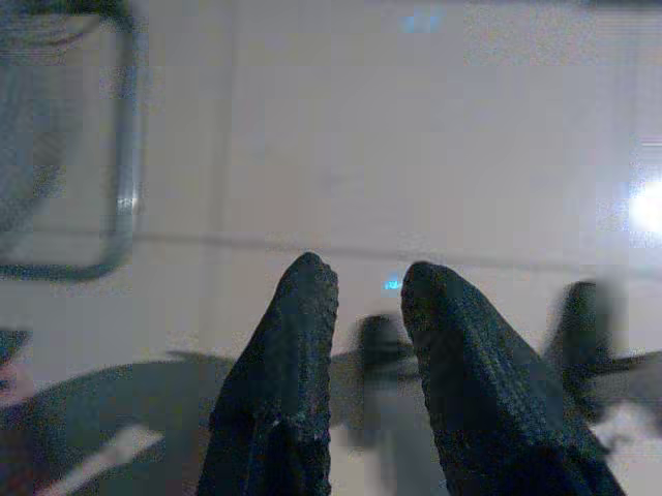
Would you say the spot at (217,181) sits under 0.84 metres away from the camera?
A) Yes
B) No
A)
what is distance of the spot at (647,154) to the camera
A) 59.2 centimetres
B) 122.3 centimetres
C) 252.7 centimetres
A)
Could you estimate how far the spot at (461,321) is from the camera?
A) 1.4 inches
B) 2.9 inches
B)
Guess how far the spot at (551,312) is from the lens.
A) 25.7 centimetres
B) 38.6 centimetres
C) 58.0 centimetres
C)
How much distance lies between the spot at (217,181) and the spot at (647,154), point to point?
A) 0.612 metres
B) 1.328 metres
A)
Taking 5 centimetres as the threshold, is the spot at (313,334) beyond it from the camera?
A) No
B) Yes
B)
